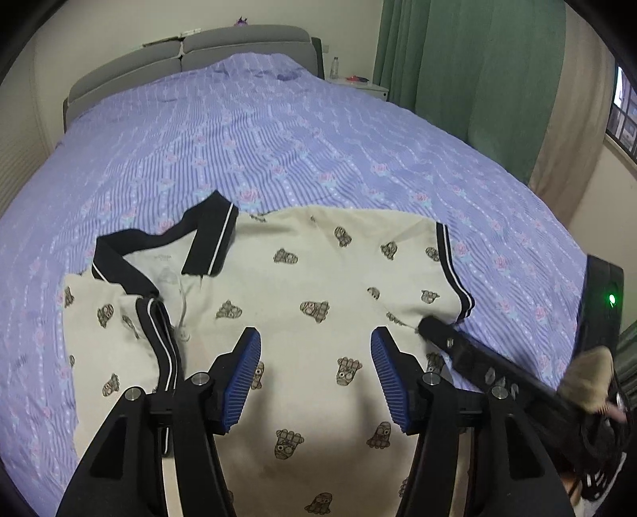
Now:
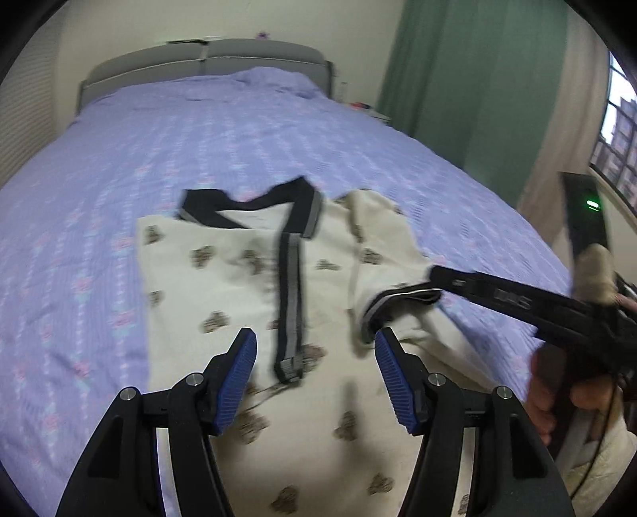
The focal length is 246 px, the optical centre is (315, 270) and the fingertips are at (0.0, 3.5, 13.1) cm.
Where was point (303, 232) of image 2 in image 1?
[209, 267]
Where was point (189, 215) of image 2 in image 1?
[97, 270]
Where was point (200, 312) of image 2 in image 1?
[103, 374]
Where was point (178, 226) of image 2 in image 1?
[86, 285]
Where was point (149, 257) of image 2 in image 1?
[67, 320]
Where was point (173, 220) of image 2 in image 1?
[86, 276]
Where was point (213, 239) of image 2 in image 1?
[111, 296]
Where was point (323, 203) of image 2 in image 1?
[235, 224]
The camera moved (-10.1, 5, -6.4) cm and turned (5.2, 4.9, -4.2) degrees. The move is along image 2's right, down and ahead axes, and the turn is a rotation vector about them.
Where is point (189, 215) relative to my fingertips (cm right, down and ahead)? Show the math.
In image 1: (97, 270)
Lens distortion: too large to triangulate
Estimated depth ≈ 21.4 cm
Right of the camera ≈ -12.3 cm
Down from the camera ≈ -5.3 cm
Offset = (right, down, depth) - fingertips = (-12.3, -5.3, 21.4) - (0.0, 3.5, 13.1) = (-12.3, -8.8, 8.3) cm
Would closing now pinch that exact spot? no
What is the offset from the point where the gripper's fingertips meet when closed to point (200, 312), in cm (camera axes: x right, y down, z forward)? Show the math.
In image 1: (103, 374)
Lens distortion: too large to triangulate
Estimated depth ≈ 16.9 cm
Right of the camera ≈ -8.6 cm
Down from the camera ≈ 3.2 cm
Offset = (right, down, depth) - fingertips = (-8.6, 3.2, 16.9) - (0.0, 3.5, 13.1) = (-8.6, -0.3, 3.8) cm
Would closing now pinch that exact spot? no
